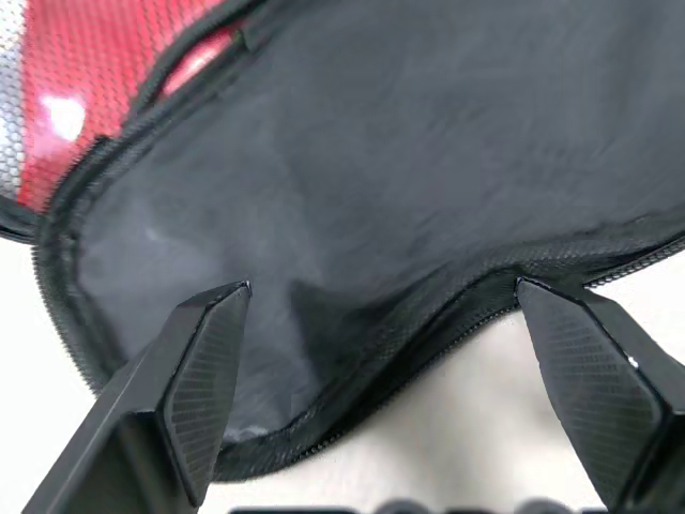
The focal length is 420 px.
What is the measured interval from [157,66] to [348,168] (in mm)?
92

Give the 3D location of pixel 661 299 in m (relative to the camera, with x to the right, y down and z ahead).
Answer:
(0.084, 0.011, 0.108)

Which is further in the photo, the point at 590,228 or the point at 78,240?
the point at 78,240

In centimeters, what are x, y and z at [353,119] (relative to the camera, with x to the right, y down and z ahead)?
(0.5, -4.5, 13.8)

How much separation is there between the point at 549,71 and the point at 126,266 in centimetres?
15.1

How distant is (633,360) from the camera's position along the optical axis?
0.212 feet

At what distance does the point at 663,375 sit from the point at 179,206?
13.9 centimetres

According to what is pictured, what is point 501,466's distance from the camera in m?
0.11

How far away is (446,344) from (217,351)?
0.208ft

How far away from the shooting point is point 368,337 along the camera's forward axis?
120mm

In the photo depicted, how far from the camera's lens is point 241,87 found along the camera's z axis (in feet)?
0.50

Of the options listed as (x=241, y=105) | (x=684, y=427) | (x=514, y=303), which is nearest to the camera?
(x=684, y=427)

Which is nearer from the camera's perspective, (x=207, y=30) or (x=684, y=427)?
(x=684, y=427)

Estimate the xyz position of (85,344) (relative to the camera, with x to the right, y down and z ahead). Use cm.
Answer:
(-8.7, 3.0, 14.5)

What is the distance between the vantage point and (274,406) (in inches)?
4.75

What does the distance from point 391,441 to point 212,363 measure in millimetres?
62

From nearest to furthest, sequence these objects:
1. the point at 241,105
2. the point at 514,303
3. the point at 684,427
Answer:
1. the point at 684,427
2. the point at 514,303
3. the point at 241,105

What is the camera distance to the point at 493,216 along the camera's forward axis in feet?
0.39

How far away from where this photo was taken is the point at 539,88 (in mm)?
124

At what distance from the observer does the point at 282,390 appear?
0.397 ft

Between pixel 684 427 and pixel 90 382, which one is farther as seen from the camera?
pixel 90 382

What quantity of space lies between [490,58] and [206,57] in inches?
4.05

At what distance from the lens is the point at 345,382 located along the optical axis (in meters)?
0.12
